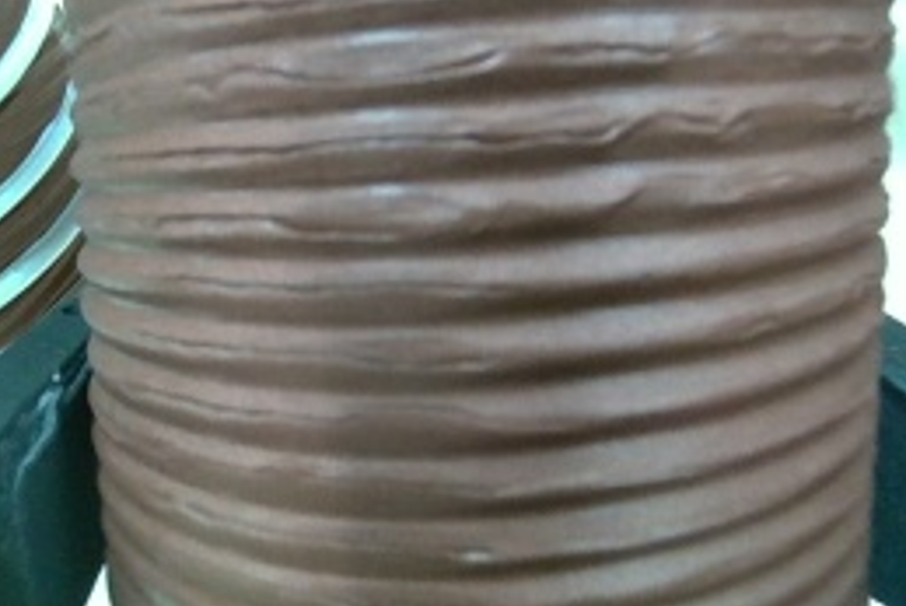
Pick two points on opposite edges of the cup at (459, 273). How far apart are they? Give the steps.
Real size ≈ 6.7 cm
Endpoints: (85, 273), (879, 273)
Size in pixels = 879 - 85 = 794 px
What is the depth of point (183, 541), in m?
0.061
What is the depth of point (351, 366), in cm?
5.3
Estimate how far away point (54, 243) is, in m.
0.129
